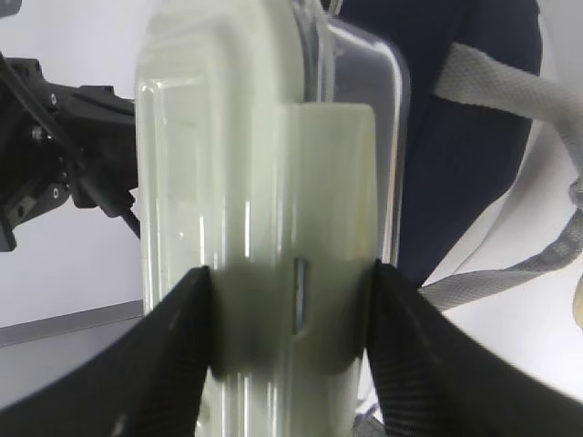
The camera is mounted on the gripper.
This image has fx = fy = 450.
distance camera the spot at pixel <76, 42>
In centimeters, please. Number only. 66.9
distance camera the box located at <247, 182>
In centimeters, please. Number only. 10.6
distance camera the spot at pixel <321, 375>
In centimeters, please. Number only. 10.8
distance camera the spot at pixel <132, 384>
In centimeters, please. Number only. 6.8
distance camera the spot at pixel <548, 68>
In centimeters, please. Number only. 30.6
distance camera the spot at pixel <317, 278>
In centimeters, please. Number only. 10.2
